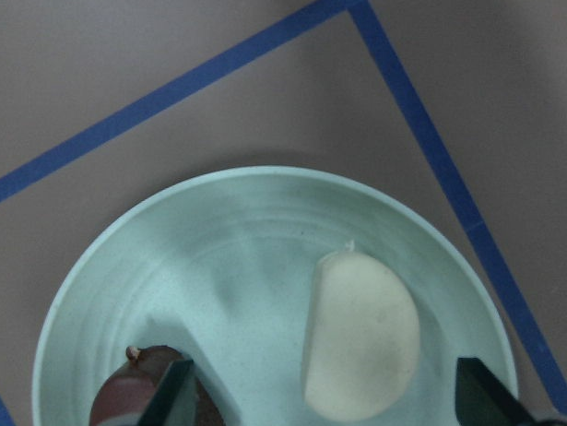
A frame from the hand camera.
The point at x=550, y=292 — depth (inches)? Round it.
8 inches
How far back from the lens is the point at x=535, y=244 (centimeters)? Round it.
19 centimeters
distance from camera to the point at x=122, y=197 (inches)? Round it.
8 inches
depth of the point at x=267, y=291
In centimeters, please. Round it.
19 centimeters
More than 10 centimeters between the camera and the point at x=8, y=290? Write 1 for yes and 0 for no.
1
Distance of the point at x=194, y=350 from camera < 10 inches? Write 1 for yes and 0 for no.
1
